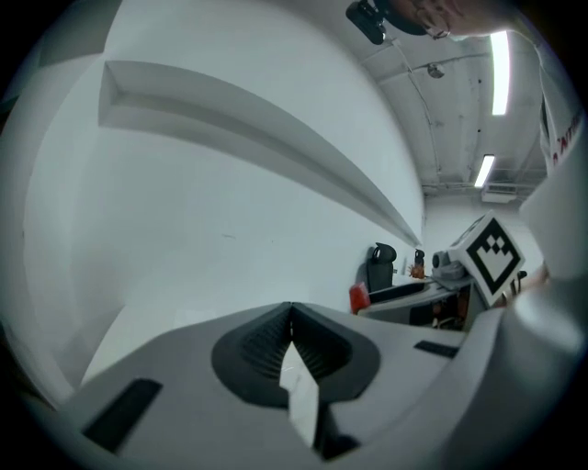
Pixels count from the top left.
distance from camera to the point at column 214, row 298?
42.8 cm.

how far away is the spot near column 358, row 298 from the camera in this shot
17.3 cm.

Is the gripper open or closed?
The gripper appears to be closed, with its dark jaws meeting in the middle.

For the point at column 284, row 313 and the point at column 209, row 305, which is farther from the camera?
The point at column 209, row 305.

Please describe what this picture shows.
The picture is a wide-angle view past a gripper in a white-walled indoor room, with part of a person at the upper right, a cluttered table and a dark chair in the background, and strip lights on the ceiling.

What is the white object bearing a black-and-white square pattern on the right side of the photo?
It is a white block-shaped object displaying a fiducial marker.

